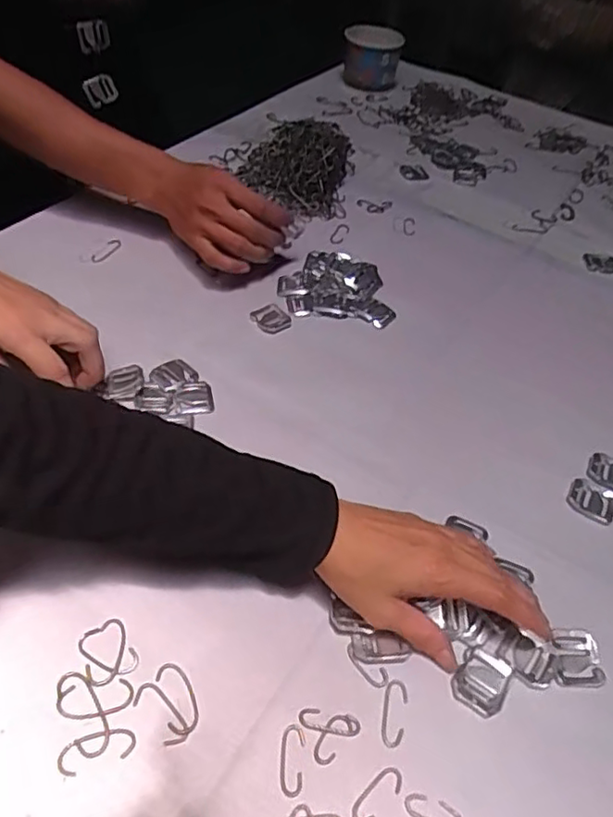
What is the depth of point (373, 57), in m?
0.929
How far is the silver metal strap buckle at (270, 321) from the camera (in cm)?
57.6
